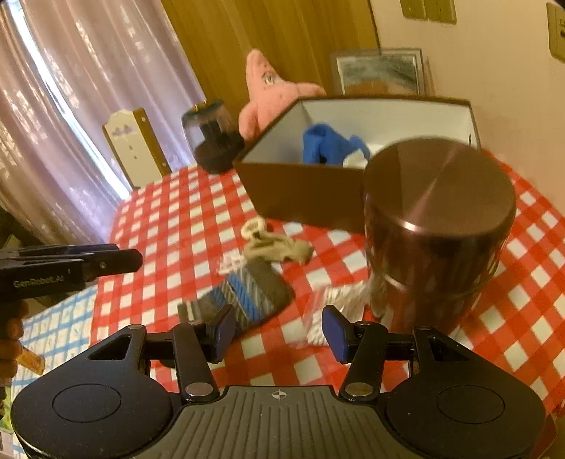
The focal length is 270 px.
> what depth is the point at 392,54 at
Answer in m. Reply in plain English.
Approximately 0.484 m.
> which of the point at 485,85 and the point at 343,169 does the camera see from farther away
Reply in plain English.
The point at 485,85 lies farther out.
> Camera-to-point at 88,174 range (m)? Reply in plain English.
Depth: 1.375 m.
